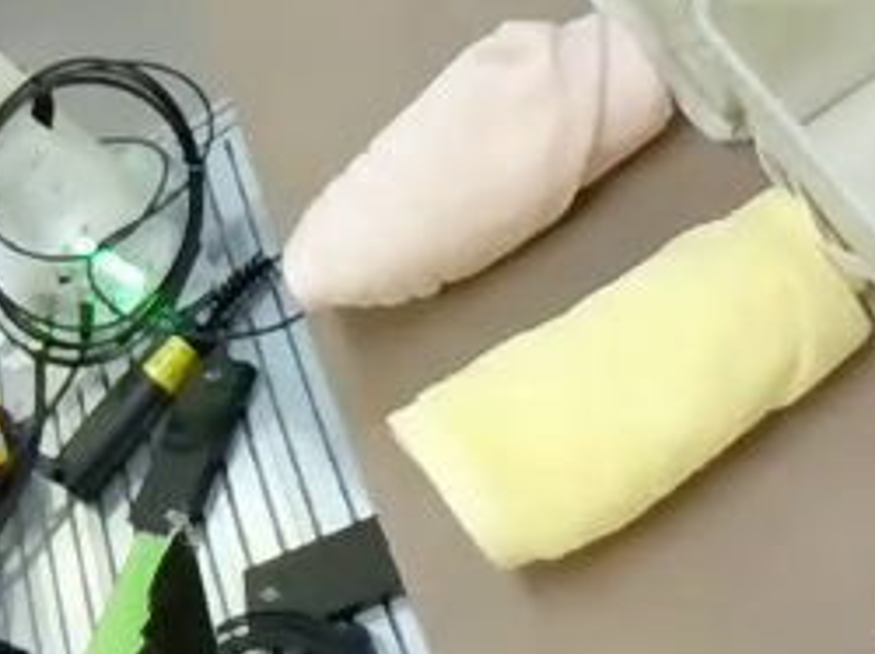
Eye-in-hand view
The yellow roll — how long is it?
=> ~0.210m
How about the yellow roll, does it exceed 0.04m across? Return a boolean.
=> True
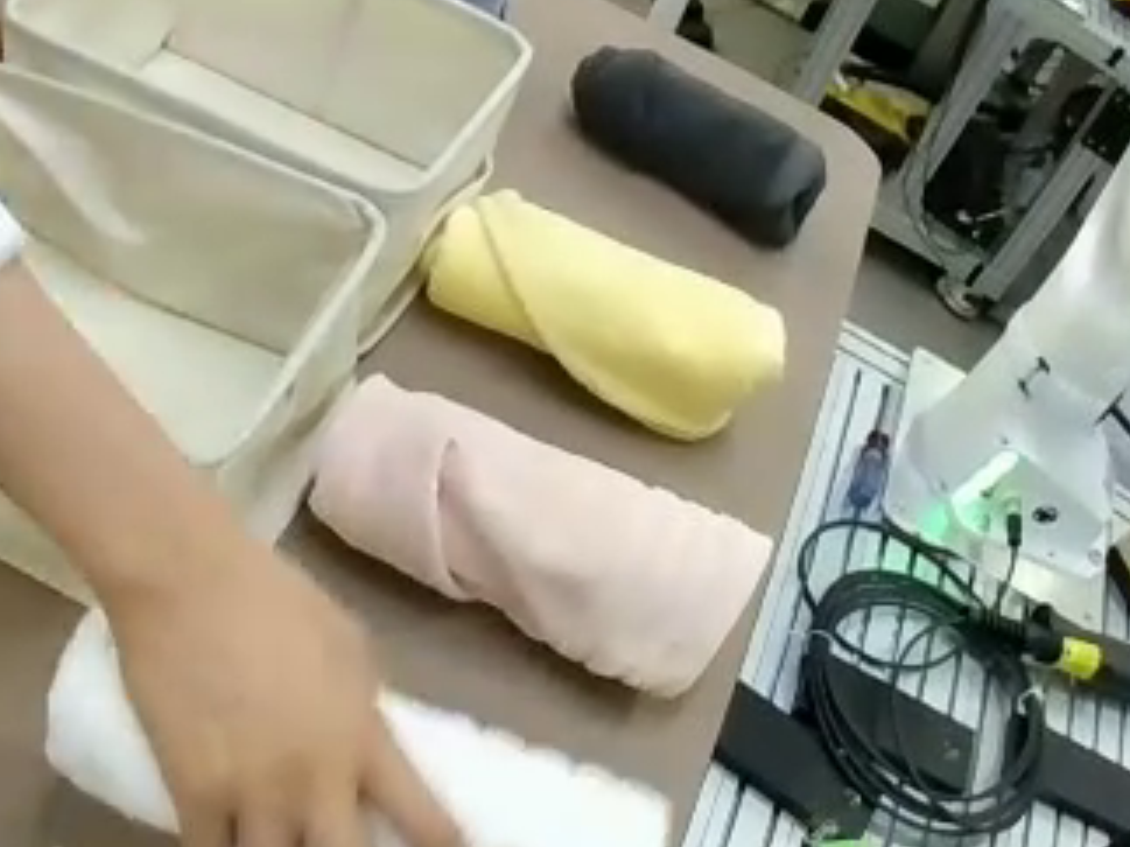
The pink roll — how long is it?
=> ~0.234m
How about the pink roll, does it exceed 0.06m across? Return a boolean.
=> True
